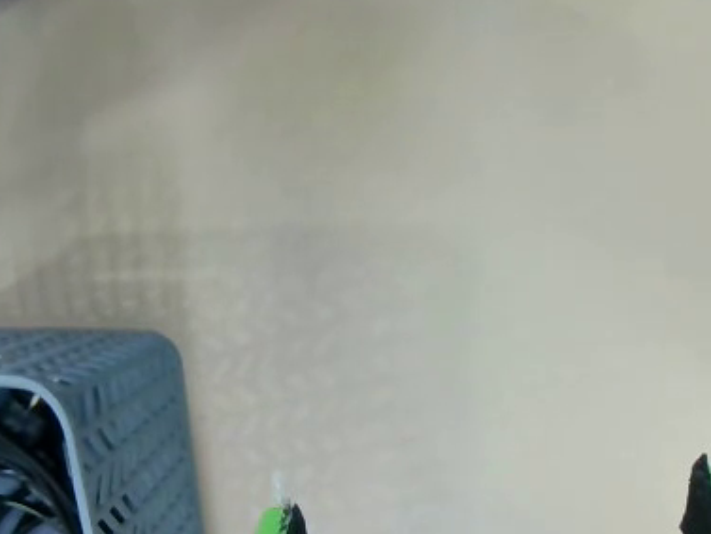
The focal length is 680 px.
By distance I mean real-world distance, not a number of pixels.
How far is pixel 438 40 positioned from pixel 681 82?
121 millimetres

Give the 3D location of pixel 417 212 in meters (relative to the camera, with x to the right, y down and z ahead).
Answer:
(0.030, -0.027, 0.332)

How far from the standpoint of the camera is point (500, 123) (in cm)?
32.0

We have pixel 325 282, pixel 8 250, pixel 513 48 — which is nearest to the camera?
pixel 513 48

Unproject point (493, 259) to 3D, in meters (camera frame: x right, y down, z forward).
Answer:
(0.067, -0.004, 0.329)

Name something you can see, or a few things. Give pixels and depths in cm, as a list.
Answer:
- basket (132, 450): 29.3 cm

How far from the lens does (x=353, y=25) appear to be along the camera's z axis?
0.33 meters

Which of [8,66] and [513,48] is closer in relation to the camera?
[513,48]

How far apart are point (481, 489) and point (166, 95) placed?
26.7cm

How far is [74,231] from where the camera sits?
14.31 inches

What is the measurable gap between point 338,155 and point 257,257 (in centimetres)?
6.6

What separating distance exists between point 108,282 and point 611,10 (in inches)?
11.75

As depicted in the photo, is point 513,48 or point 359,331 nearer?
point 513,48

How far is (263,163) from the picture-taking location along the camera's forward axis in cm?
34.1

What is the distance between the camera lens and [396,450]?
0.35 metres

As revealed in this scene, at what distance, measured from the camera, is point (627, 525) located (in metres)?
0.33

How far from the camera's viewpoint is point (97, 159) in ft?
1.17

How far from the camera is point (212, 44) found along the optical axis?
0.34 metres
